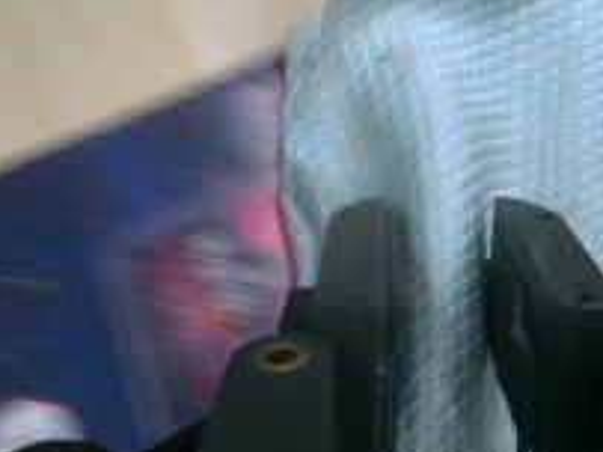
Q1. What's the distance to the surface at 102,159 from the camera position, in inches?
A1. Looks like 4.8in.

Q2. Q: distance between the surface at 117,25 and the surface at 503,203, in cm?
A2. About 10.0cm apart.

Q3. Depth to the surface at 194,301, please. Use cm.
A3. It's about 11.1cm away.

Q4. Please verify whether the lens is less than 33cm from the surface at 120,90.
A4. Yep

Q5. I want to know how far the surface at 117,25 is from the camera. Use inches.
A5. 5.8in, roughly.

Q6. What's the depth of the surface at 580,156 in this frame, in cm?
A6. Looks like 10.2cm.

